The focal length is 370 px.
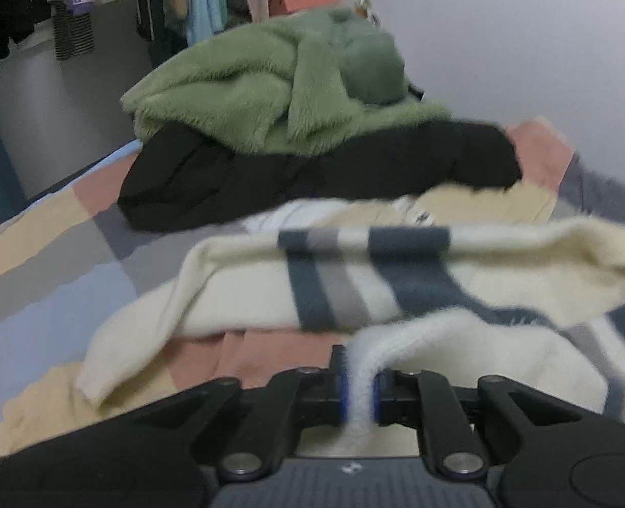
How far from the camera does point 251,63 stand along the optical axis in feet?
1.91

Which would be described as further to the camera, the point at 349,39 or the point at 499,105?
the point at 499,105

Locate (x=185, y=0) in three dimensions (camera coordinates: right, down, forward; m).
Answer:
(-0.516, -0.965, 1.153)

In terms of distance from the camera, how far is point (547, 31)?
1120 millimetres

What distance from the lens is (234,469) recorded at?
5.5 cm

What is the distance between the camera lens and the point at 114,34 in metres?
1.35

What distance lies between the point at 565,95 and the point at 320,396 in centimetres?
167.8

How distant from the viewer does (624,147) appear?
1.11m

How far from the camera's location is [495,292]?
1.221 ft

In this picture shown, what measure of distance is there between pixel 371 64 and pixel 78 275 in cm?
59.7

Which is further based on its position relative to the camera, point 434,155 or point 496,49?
point 496,49

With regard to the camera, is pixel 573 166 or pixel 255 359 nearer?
pixel 255 359

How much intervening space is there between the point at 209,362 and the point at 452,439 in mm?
305

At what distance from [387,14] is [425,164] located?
152.5cm

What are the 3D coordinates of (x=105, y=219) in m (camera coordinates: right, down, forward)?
(-0.343, -0.059, 0.554)

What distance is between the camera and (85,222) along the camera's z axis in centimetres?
55.5

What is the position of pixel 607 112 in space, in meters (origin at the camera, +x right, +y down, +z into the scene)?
(1.172, -0.594, 1.102)

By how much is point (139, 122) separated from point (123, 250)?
242 millimetres

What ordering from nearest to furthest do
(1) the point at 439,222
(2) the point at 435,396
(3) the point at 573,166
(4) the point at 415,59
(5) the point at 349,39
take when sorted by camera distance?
(2) the point at 435,396 < (1) the point at 439,222 < (3) the point at 573,166 < (5) the point at 349,39 < (4) the point at 415,59

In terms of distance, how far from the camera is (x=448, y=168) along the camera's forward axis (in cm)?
54.0

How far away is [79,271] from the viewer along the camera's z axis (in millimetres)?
452

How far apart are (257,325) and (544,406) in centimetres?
30.4

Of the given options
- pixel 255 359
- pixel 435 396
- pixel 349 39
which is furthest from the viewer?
pixel 349 39
